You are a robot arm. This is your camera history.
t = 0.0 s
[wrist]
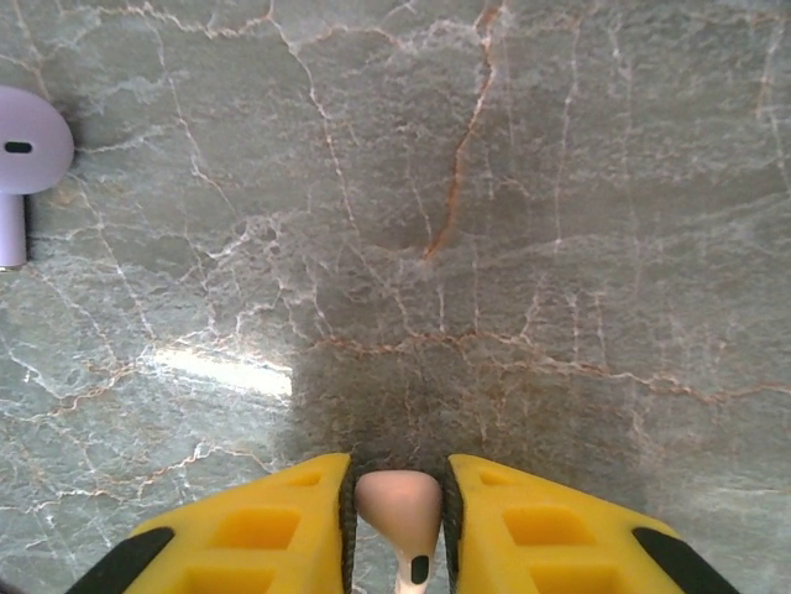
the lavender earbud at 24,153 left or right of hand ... left
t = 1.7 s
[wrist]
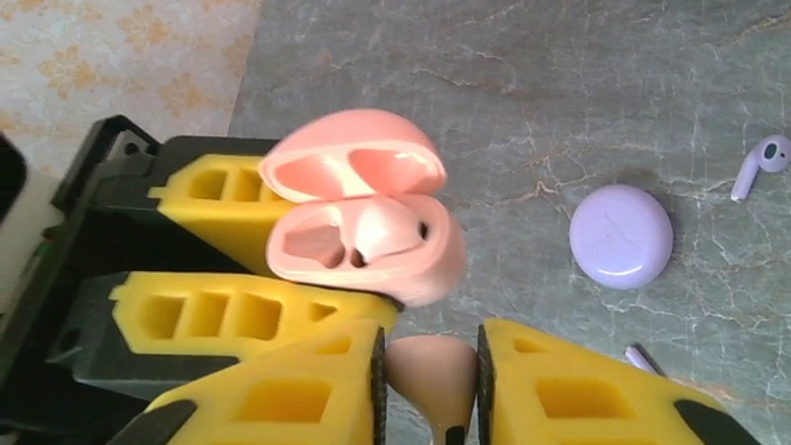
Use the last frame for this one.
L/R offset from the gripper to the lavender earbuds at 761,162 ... right: 13cm
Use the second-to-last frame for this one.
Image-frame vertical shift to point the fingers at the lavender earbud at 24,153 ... up
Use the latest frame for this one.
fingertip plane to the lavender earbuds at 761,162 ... 12cm
